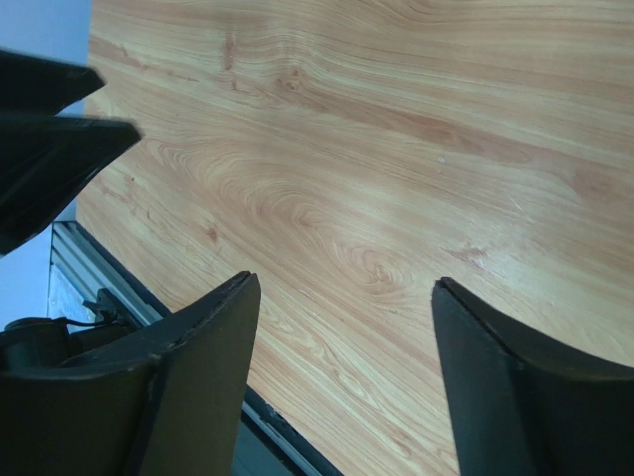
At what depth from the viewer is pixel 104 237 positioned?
0.606 meters

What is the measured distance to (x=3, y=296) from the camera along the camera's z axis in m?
0.742

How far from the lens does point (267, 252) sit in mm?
372

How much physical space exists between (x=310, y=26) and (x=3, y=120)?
0.215 meters

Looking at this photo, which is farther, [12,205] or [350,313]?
[350,313]

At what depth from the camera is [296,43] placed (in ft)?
1.084

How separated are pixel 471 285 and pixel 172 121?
0.360 m

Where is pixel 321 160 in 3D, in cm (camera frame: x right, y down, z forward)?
(0.4, -5.9, 32.2)

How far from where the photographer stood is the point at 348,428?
1.059 feet

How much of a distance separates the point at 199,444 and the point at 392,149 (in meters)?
0.224

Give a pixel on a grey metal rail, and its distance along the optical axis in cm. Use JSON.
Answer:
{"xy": [93, 268], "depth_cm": 63.1}

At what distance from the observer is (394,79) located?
27.3 centimetres

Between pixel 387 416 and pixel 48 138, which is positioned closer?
pixel 48 138

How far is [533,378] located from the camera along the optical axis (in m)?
0.065

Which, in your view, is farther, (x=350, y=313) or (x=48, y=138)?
(x=350, y=313)

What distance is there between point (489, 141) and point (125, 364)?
21.9 cm

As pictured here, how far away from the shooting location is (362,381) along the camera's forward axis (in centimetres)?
31.0

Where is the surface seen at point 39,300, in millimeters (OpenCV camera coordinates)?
(-489, 111, 785)
